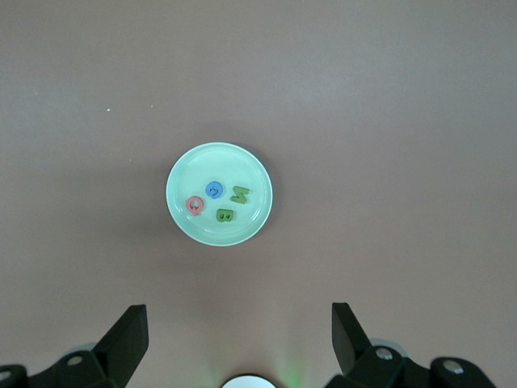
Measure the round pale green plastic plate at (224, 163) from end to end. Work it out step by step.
Actual span ≈ 19.7 cm
Edge pixels: (181, 156), (256, 231)
Span in pixels = √((256 − 181)² + (231 − 156)²) = 106 px
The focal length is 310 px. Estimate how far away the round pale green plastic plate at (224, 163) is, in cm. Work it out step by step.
Distance from the camera = focal length × actual span / span in pixels = 310 × 19.7 / 106 = 57.6 cm
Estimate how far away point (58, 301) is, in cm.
66.8
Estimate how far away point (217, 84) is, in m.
0.560
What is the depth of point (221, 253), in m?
0.635
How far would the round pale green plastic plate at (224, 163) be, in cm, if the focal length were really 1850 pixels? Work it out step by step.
Distance from the camera = focal length × actual span / span in pixels = 1850 × 19.7 / 106 = 343.8 cm
